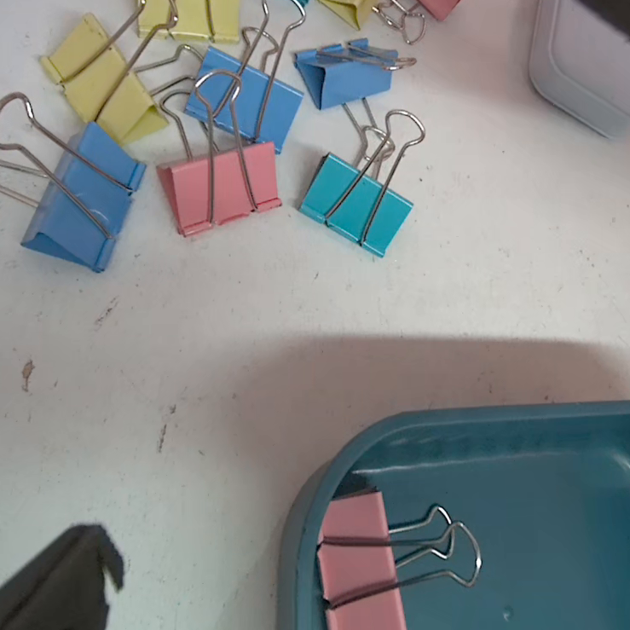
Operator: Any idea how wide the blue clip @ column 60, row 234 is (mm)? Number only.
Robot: 33
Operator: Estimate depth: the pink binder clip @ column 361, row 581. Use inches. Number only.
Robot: 8.8
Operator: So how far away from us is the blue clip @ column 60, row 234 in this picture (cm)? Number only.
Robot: 22.6
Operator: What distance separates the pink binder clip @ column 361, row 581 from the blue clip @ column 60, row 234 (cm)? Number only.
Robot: 17.4
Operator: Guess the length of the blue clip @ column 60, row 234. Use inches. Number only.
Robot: 2.1
